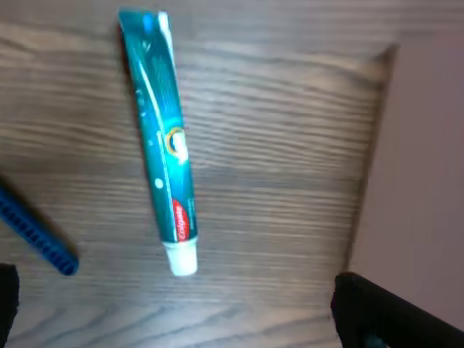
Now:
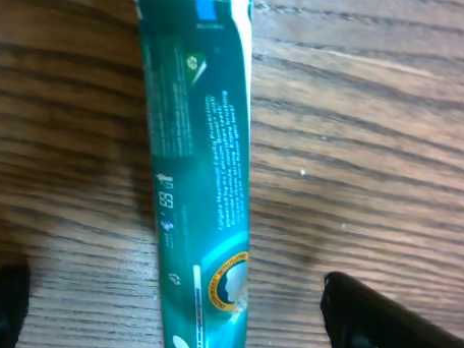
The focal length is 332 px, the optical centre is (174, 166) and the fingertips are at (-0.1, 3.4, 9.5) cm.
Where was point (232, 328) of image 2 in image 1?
[181, 167]
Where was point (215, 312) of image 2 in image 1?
[170, 155]
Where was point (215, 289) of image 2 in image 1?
[168, 143]
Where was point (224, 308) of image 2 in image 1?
[174, 154]
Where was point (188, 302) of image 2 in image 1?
[158, 154]
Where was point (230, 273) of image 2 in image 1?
[174, 136]
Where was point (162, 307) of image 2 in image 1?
[147, 166]
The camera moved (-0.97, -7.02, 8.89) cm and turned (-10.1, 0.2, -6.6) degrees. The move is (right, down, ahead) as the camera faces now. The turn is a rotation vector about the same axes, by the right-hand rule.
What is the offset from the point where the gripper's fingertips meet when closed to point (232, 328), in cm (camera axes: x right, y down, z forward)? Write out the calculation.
Same point in image 1: (181, 167)
Lens distortion: small
With the camera's turn undone = (181, 167) rotated by (10.1, -0.2, 6.6) degrees = (183, 109)
Disparity in y = 109 - 328 = -219 px
Pixels from centre = 109 - 166 = -57 px
Depth = (focal length * move down - pixels from centre * move ahead) / disparity = (332 * (-7.02) - (-57) * 8.89) / (-219) = (-2330.64 - (-506.73)) / (-219) = -1823.91 / (-219) = 8.3 cm
Right of the camera = (x - centre x) * depth / focal length = (232 - 174) * 8.3 / 332 = 1.5 cm
Down from the camera = (y - centre y) * depth / focal length = (328 - 166) * 8.3 / 332 = 4.1 cm
Offset = (right, down, depth) - fingertips = (1.5, 4.1, 8.3) - (-0.1, 3.4, 9.5) = (1.6, 0.7, -1.2) cm
Between the fingers? yes
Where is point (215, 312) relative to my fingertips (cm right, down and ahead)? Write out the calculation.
Same point in image 1: (170, 155)
Lens distortion: small
With the camera's turn undone = (170, 155) rotated by (10.1, -0.2, 6.6) degrees = (173, 95)
Disparity in y = 95 - 312 = -217 px
Pixels from centre = 95 - 166 = -71 px
Depth = (focal length * move down - pixels from centre * move ahead) / disparity = (332 * (-7.02) - (-71) * 8.89) / (-217) = (-2330.64 - (-631.19)) / (-217) = -1699.45 / (-217) = 7.8 cm
Right of the camera = (x - centre x) * depth / focal length = (215 - 174) * 7.8 / 332 = 1.0 cm
Down from the camera = (y - centre y) * depth / focal length = (312 - 166) * 7.8 / 332 = 3.4 cm
Offset = (right, down, depth) - fingertips = (1.0, 3.4, 7.8) - (-0.1, 3.4, 9.5) = (1.1, 0.0, -1.7) cm
Between the fingers? yes
